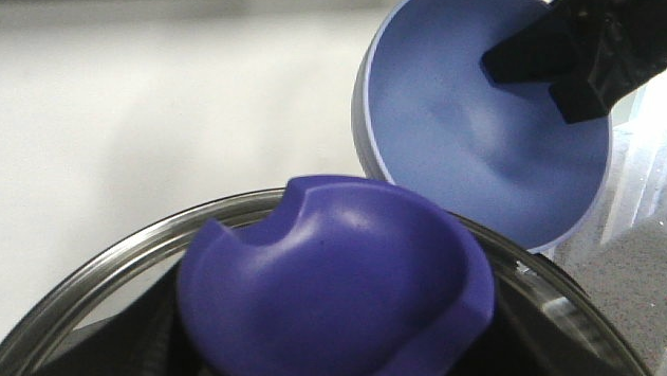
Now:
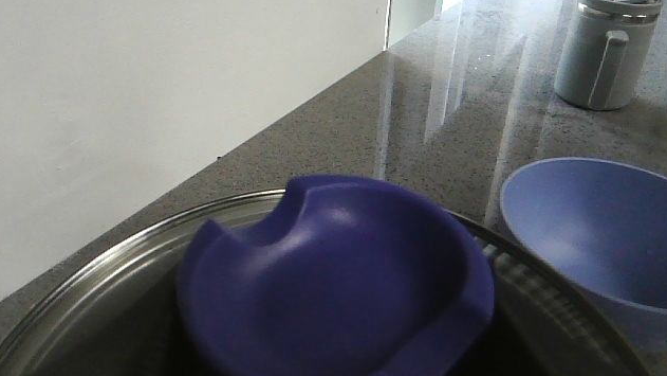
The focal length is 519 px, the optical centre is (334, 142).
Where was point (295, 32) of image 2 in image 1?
hidden
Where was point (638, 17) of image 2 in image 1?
out of view
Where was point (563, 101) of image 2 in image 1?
out of view
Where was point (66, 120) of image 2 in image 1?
[322, 157]
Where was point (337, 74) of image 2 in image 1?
hidden
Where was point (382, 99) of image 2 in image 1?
hidden
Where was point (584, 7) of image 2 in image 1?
out of view
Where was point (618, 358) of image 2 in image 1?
on the gripper
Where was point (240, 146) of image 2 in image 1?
hidden
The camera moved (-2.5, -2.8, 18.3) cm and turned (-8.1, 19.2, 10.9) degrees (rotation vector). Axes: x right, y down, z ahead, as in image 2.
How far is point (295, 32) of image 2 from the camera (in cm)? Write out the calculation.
In image 1: hidden, so can't triangulate
Estimated depth ≈ 55.1 cm
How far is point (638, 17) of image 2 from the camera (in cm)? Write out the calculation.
In image 1: out of view, so can't triangulate
Estimated depth ≈ 55.7 cm
